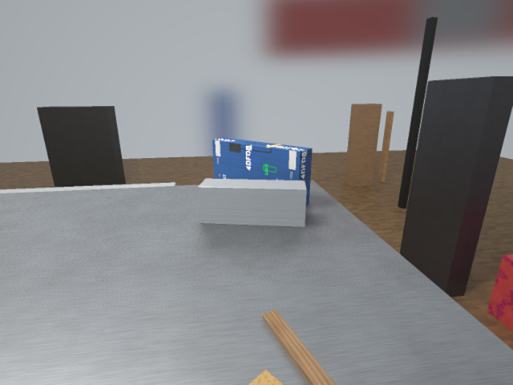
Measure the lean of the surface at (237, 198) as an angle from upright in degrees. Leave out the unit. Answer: 0
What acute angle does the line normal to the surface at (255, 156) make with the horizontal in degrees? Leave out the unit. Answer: 0
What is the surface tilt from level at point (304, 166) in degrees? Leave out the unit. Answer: 90
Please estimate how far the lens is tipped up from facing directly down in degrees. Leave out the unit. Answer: 72
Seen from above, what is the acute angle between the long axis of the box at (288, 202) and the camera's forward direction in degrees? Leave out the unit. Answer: 84
